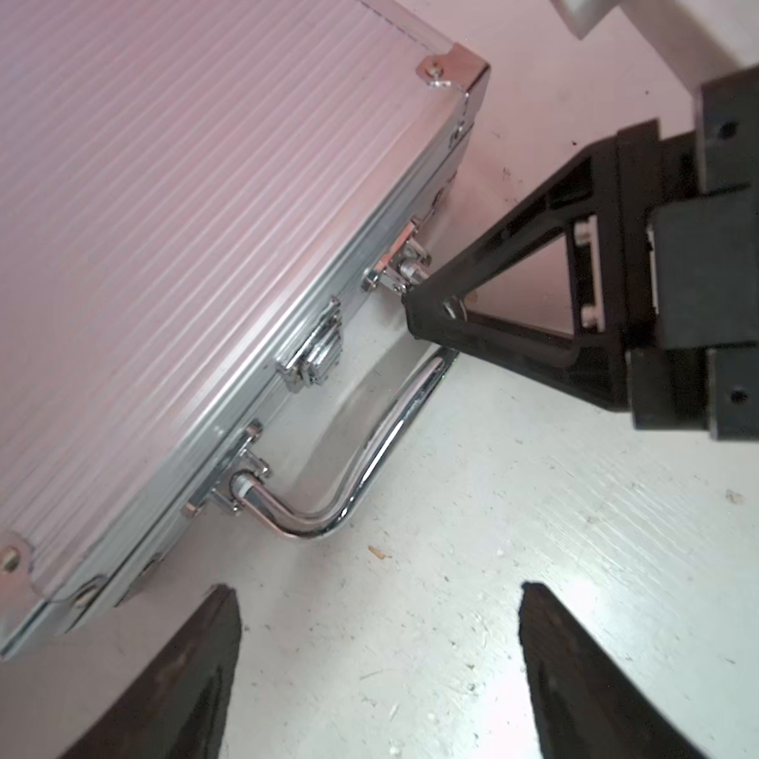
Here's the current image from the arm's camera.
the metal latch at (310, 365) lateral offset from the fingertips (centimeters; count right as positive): -2.0
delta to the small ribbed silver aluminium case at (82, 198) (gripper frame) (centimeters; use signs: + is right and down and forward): (-8.3, -7.5, +6.8)
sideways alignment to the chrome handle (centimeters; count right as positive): -2.4
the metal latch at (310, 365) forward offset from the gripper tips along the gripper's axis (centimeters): 6.2
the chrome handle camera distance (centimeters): 15.4
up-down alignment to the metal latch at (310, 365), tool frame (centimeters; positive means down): -2.8
